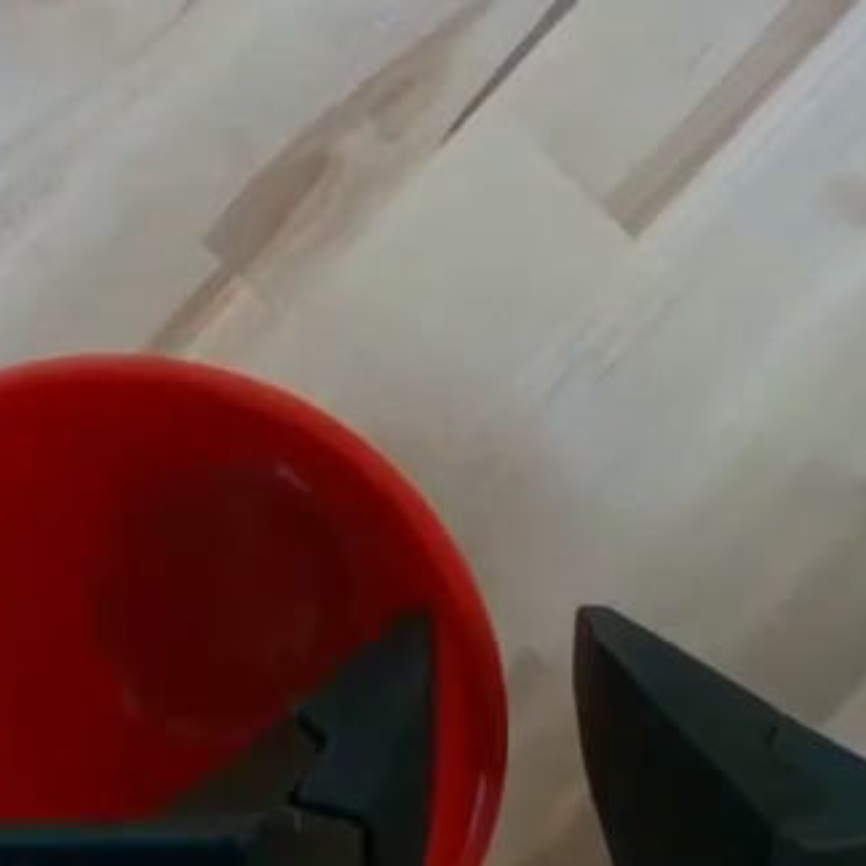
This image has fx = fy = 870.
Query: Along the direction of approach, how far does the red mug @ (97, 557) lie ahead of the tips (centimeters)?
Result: approx. 4.5 cm
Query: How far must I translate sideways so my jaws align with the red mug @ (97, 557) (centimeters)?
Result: left: 7.0 cm
